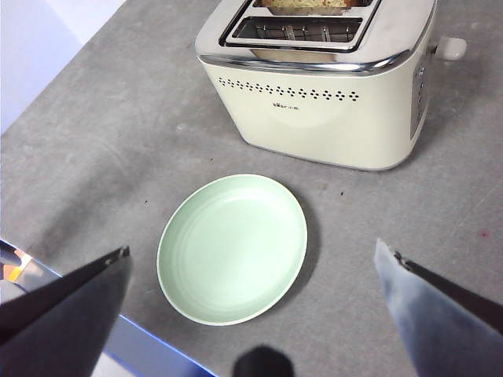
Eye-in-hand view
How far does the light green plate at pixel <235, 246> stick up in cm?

2.4

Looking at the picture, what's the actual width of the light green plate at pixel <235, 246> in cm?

19.6

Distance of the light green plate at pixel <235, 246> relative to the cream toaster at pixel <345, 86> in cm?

23.9

